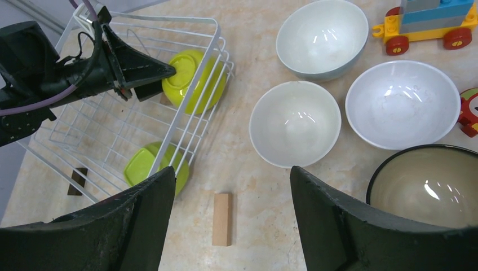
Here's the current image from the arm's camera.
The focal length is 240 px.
Operator: Suppose you trimmed away the right half of the picture. Would most of the dish rack at pixel (105, 126) remain?
Robot: yes
Operator: If this photo were rotated a quarter turn counterclockwise, would the toy end up above or below the wood block at pixel (223, 199)?
Robot: above
Operator: For someone facing the lens head-on, which arm, right or left, would have to reach across their body to touch the toy?
Robot: right
